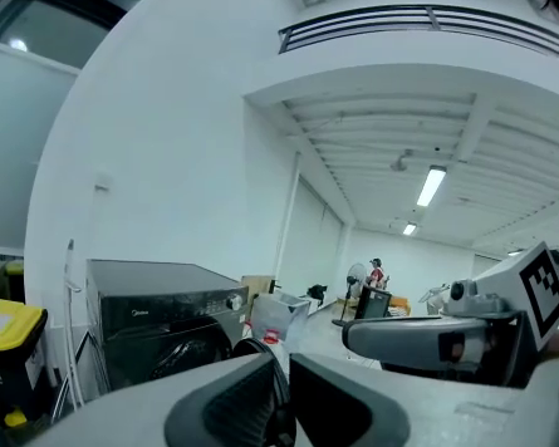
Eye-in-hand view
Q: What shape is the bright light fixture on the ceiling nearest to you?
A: It is a long, narrow rectangle.
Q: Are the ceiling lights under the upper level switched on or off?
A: They are switched on.
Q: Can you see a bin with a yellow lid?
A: Yes, on the left.
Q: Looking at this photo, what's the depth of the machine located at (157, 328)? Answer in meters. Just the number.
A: 0.45
